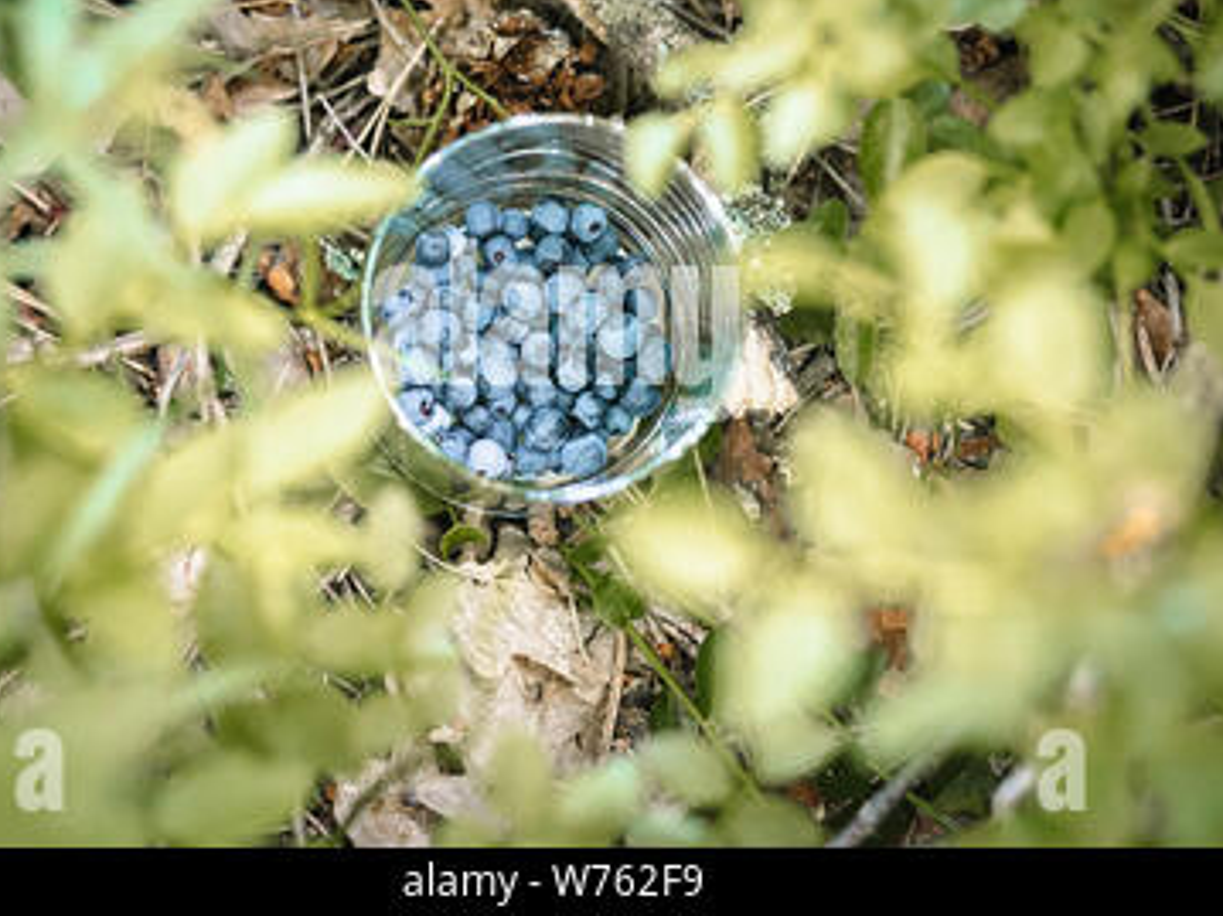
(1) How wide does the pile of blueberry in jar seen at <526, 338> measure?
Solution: 7.0 centimeters.
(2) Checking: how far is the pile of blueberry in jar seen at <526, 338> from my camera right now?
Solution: 46.1 centimeters.
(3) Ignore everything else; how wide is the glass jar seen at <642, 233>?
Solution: 9.3 centimeters.
